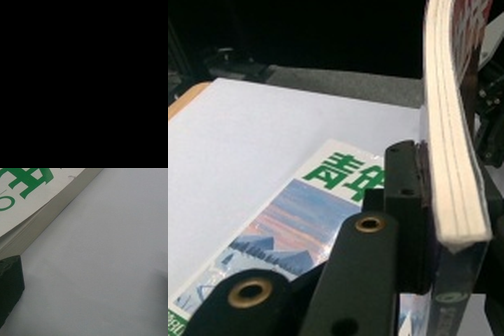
In camera coordinates, the flat magazine at (296, 226) has a depth of 35 cm.
In camera coordinates, the pages at (451, 163) has a depth of 7 cm.
In camera coordinates, the spot at pixel (493, 95) has a depth of 33 cm.
In camera coordinates, the spot at pixel (188, 188) has a depth of 42 cm.
In camera coordinates, the spot at pixel (253, 73) has a depth of 190 cm.
In camera coordinates, the spot at pixel (256, 306) has a depth of 6 cm.
